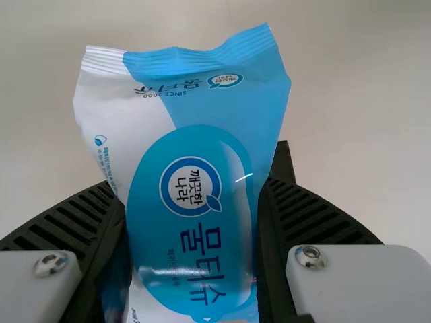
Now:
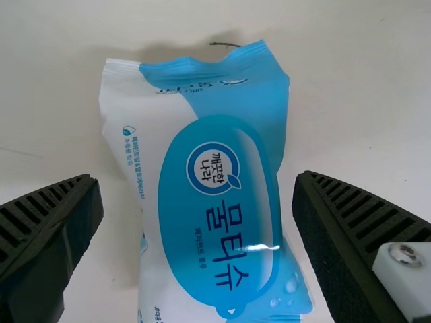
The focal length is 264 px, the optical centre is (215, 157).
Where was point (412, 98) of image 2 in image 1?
[369, 108]
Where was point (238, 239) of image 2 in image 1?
moved
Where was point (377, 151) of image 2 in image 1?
[354, 141]
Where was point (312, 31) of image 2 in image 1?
[302, 79]
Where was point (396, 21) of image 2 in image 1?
[349, 66]
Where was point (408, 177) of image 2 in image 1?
[377, 156]
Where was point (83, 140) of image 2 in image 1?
hidden
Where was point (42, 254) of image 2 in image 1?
on the gripper
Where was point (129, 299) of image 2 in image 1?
hidden
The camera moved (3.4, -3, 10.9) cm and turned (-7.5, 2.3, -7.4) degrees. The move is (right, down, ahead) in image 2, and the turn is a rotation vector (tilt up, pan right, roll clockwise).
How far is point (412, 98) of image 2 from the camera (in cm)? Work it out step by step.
In image 1: (369, 108)
Lens distortion: small
With the camera's turn undone = (369, 108) rotated by (7.5, -2.3, 7.4) degrees = (366, 93)
Disparity in x = 366 − 412 = -46 px
Pixels from centre = 366 − 215 = 151 px
Depth = (focal length × move right − pixels from centre × move ahead) / disparity = (264 × 3.4 − 151 × 10.9) / (-46) = (897.6 − 1645.9) / (-46) = -748.3 / (-46) = 16.3 cm
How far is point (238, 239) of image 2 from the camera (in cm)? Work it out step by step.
In image 1: it moved, so can't triangulate
Estimated depth ≈ 10.7 cm
